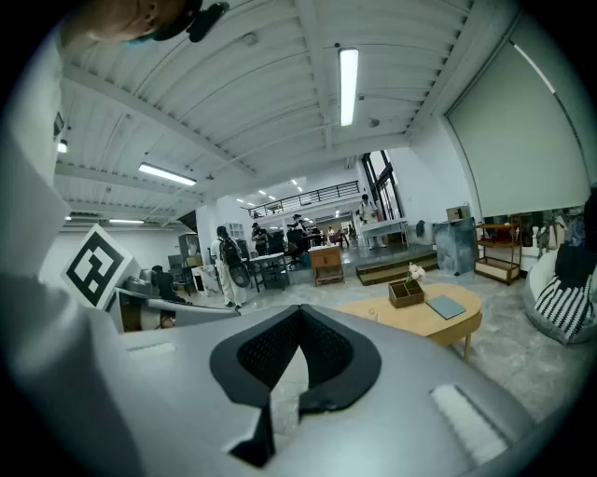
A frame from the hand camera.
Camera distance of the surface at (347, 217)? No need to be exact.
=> The range from the camera to the surface at (347, 217) is 547 centimeters.
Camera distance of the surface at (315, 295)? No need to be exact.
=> The range from the camera to the surface at (315, 295) is 220 centimeters.
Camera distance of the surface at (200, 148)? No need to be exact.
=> The range from the camera to the surface at (200, 148) is 164 centimeters.
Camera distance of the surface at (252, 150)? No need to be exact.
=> The range from the camera to the surface at (252, 150) is 211 centimeters.
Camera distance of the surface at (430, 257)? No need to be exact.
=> The range from the camera to the surface at (430, 257) is 203 centimeters.
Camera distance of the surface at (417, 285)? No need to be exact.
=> The range from the camera to the surface at (417, 285) is 72 centimeters.
